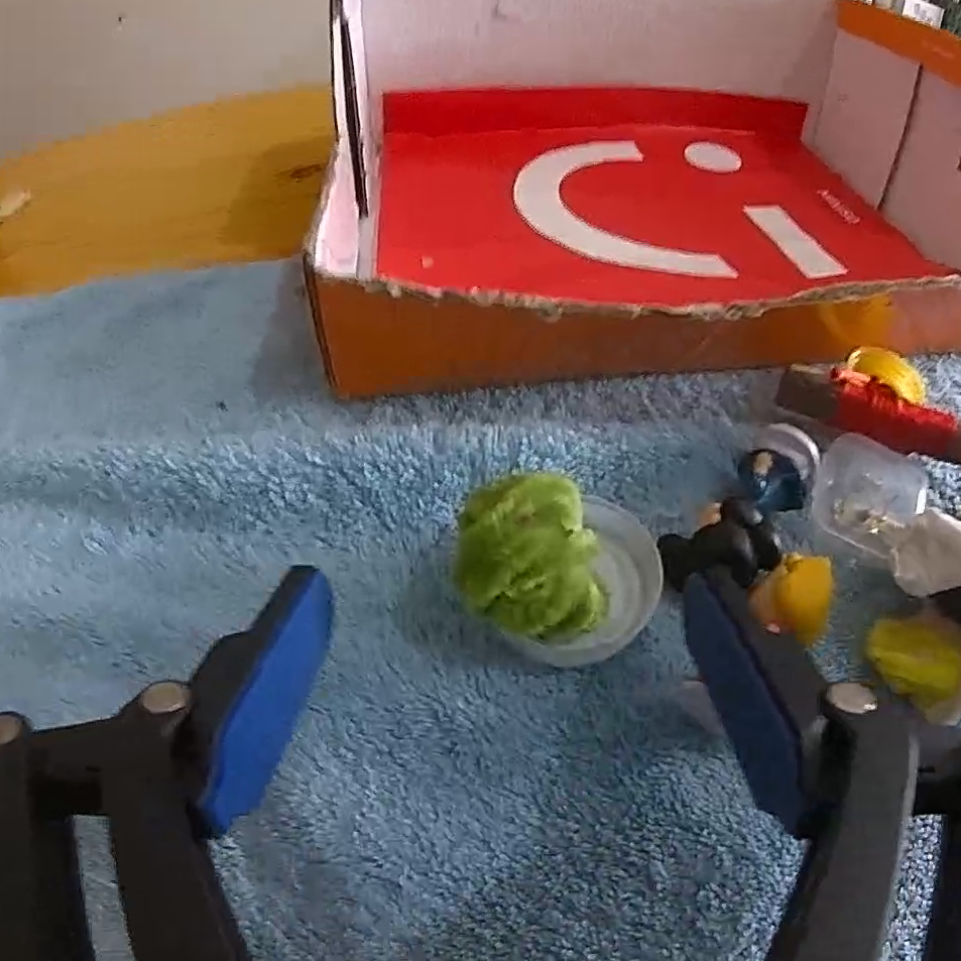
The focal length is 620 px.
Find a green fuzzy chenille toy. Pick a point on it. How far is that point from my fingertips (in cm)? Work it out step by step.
Where the fingertips would meet: pixel (506, 575), depth ≈ 13.1 cm
Green fuzzy chenille toy: pixel (524, 554), depth ≈ 11.3 cm
Forward = object depth − fingertip depth = 11.3 − 13.1 = -1.8 cm
Right of the fingertips ≈ 0.3 cm
Down from the fingertips ≈ -0.9 cm
Total distance = √(forward² + right² + down²) = √((-1.8)² + 0.3² + (-0.9)²) = 2.0 cm
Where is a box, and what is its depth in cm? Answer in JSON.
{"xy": [883, 94], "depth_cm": 25.9}
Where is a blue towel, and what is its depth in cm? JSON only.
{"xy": [104, 468], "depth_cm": 15.5}
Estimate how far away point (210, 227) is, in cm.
26.5
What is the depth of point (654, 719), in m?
0.120
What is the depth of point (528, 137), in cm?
31.5
